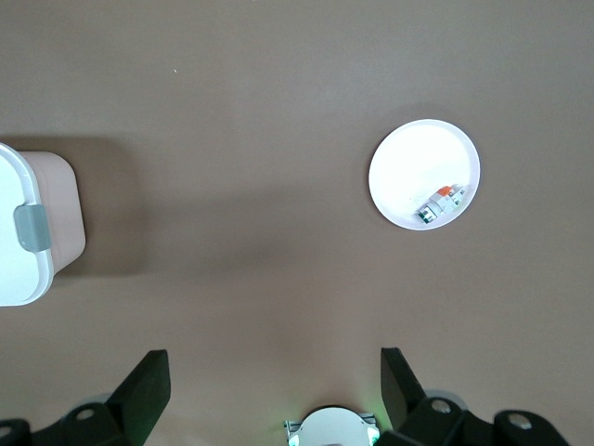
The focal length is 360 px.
[request] For this image, determine the depth of the point at (532, 190).
[reply] approximately 24.3 inches
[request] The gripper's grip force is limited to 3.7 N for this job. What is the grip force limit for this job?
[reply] 3.7 N
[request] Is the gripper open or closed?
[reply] The gripper is open.
[request] Does the camera see the point at (226, 351) at a greater distance than the plate at pixel (418, 167)?
[reply] yes
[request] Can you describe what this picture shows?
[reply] A robot gripper with two black fingers is above a brownish-grey surface holding a round white plate with a small item on it and, at the left edge, a pale container with a white lid.
[request] hey which is further back, the point at (475, 65) or the point at (135, 262)
[reply] the point at (135, 262)
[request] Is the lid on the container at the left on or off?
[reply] On
[request] Please report the distance between the lens and the point at (432, 417).
[reply] approximately 3.9 inches
